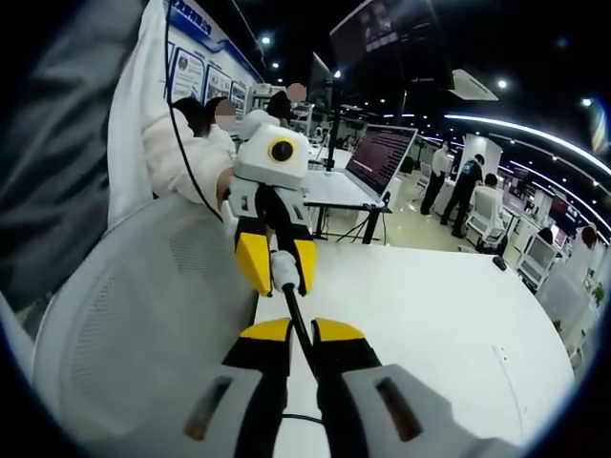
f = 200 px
Input: Of the gland at column 283, row 270 and the spot at column 207, row 88, which sits deeper in the scene?
Output: spot at column 207, row 88
Input: Roughly how far is the gland at column 283, row 270 from the spot at column 162, row 320 in the actual scene (cm)? Roughly is fine.
Output: 17
Input: Quick one: depth of the spot at column 447, row 194 (cm)? Roughly is fine.
Output: 326
Input: depth of the spot at column 162, row 320
[cm] Roughly is fine.
Output: 18
Input: Need depth of the spot at column 142, row 234 from the camera. [cm] Roughly is fine.
Output: 18
